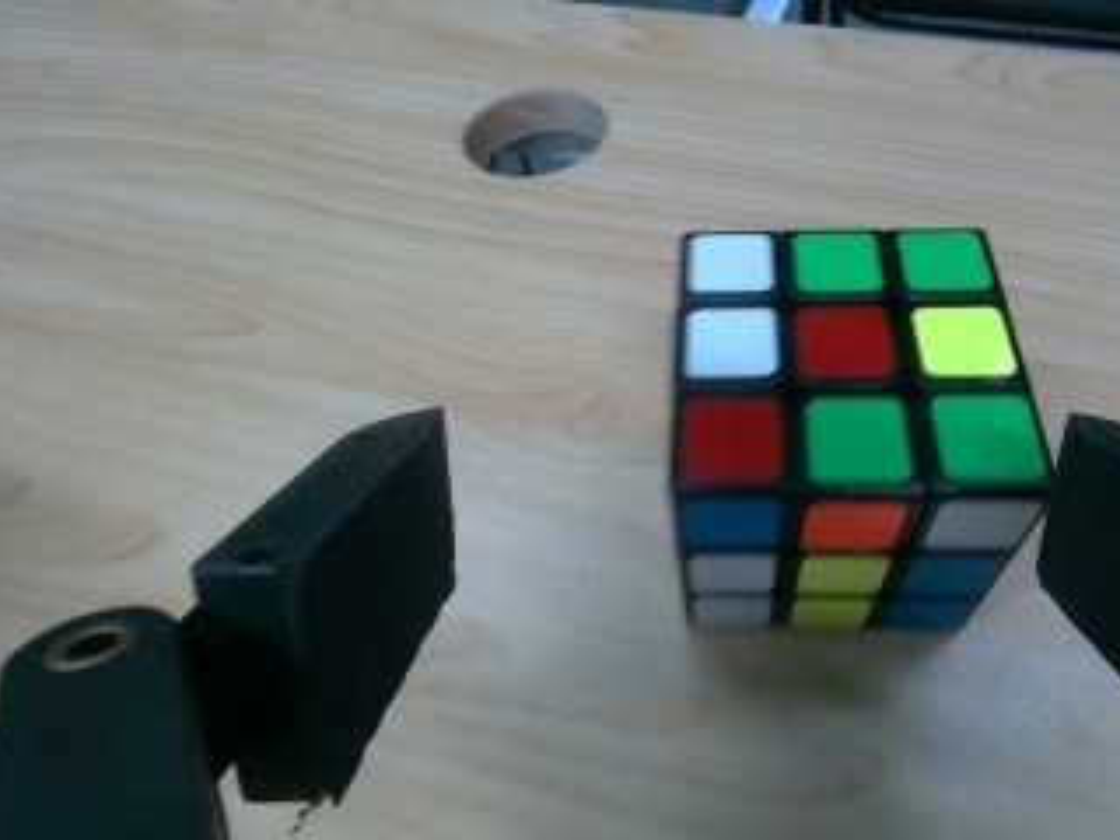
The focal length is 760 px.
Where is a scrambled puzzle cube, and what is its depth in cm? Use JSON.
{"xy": [866, 463], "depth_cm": 11.2}
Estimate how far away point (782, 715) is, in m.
0.144
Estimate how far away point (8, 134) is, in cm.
27.9
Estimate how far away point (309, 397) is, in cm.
19.7
